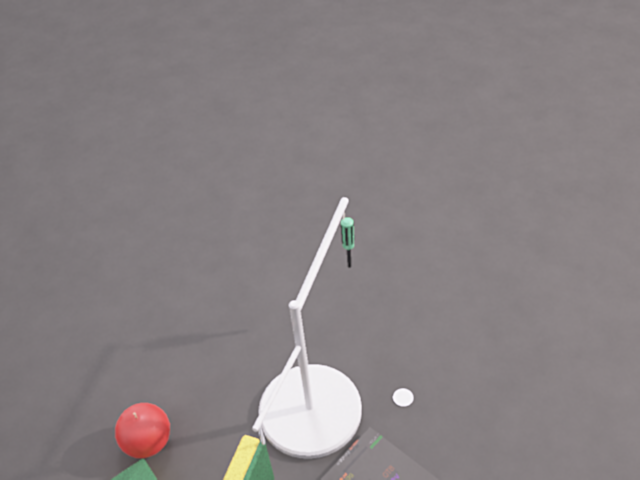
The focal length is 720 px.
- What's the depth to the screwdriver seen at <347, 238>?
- About 899 millimeters.
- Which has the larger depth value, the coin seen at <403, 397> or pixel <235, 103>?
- I'd go with pixel <235, 103>.
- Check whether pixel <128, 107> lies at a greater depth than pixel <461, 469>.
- yes
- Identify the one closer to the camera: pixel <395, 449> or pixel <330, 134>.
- Pixel <395, 449> is closer.
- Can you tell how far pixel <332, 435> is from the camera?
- It's about 883 millimeters away.
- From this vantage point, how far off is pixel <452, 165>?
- Roughly 1230 millimeters.
